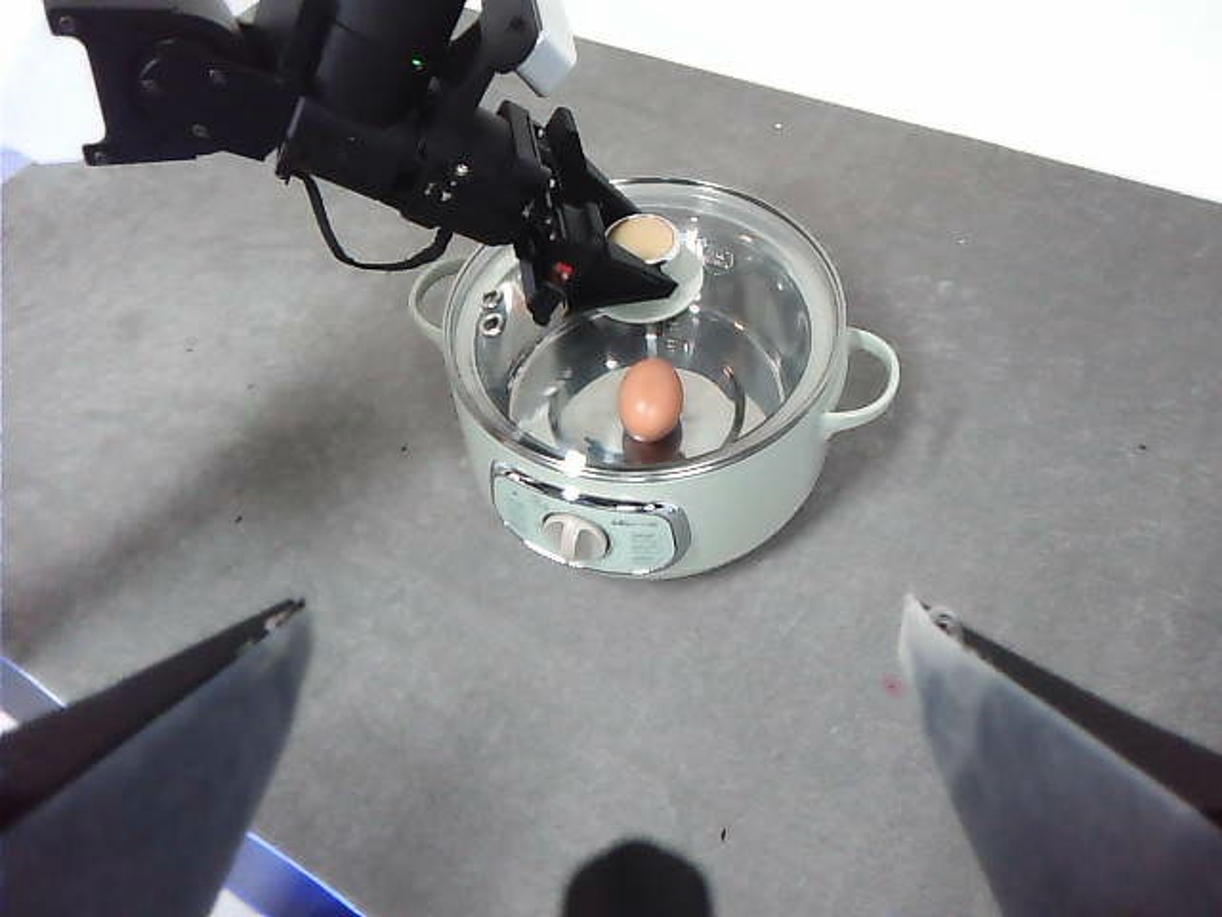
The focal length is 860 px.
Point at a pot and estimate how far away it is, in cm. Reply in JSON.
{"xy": [760, 344], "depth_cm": 58.9}
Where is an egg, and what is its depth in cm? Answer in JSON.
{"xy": [652, 386], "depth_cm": 54.5}
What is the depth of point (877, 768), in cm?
49.0
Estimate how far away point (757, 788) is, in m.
0.49
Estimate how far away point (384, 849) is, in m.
0.48
